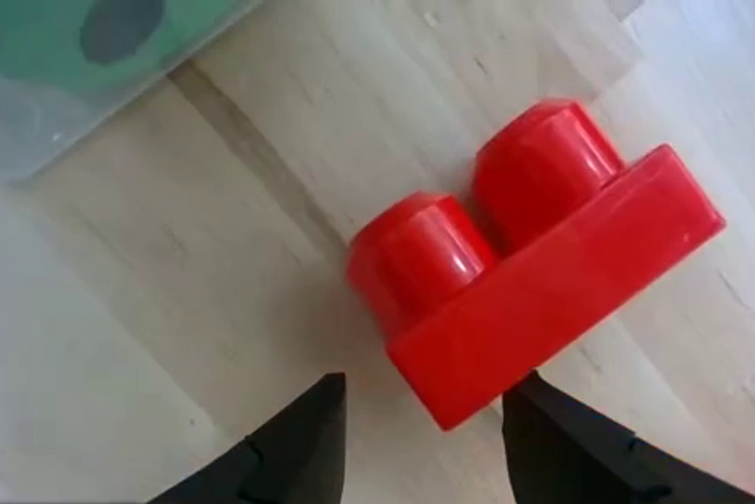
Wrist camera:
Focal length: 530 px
teleop check: sideways distance from claw to the red two-stud block at column 535, row 246?
right 1.8 centimeters
How big a vertical shift, in the tool frame, aims the gripper at the red two-stud block at column 535, row 246?
A. down 3.3 centimeters
B. up 3.3 centimeters
B. up 3.3 centimeters
